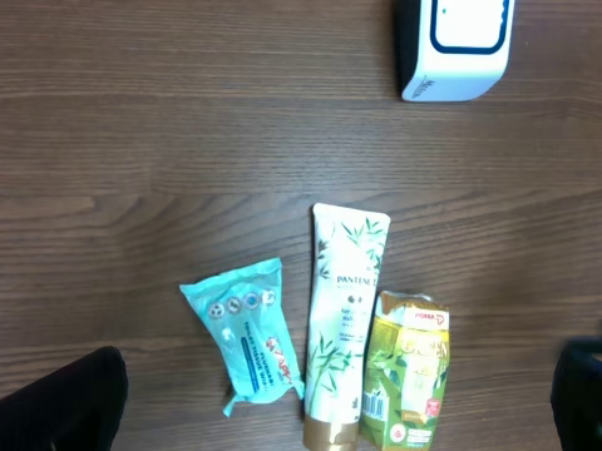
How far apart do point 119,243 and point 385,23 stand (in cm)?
33.0

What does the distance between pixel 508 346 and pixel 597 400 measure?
0.39 metres

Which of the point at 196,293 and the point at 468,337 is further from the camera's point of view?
the point at 468,337

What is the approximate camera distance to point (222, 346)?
33.7cm

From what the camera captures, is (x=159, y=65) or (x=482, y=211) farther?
(x=482, y=211)

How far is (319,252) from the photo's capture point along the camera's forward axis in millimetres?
370

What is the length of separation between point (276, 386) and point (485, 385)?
22.1 centimetres

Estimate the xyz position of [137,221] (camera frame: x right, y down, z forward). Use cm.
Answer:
(-14.2, -0.4, 36.7)

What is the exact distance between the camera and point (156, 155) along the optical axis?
0.37 metres

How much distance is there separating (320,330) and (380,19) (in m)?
0.31

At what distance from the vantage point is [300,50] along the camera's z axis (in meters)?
0.39

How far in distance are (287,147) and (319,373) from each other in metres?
0.21

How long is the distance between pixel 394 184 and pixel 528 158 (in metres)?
0.16

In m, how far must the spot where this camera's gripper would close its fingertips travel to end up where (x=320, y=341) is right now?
0.27

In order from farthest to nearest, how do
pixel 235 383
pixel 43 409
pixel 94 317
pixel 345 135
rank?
pixel 345 135
pixel 94 317
pixel 235 383
pixel 43 409

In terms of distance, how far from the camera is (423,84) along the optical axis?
0.37 metres

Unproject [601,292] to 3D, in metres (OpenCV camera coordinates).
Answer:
(0.337, 0.075, 0.428)

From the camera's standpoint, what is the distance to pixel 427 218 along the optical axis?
1.323 ft

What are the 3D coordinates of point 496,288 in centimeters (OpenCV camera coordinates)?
(20.4, 6.6, 41.1)

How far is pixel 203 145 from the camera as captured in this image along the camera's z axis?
1.239 ft

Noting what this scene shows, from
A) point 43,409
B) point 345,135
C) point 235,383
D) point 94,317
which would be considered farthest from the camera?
point 345,135

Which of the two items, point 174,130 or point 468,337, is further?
point 468,337

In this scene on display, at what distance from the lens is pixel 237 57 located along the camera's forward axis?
15.16 inches

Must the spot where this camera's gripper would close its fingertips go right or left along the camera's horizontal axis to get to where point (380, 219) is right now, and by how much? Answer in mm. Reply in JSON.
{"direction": "right", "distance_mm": 70}

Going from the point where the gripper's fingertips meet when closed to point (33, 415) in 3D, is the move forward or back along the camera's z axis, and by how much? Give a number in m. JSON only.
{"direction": "back", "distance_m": 0.023}

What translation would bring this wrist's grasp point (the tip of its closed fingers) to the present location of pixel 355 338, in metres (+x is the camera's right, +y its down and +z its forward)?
(0.041, 0.064, 0.254)

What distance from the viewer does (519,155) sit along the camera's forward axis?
42.1cm
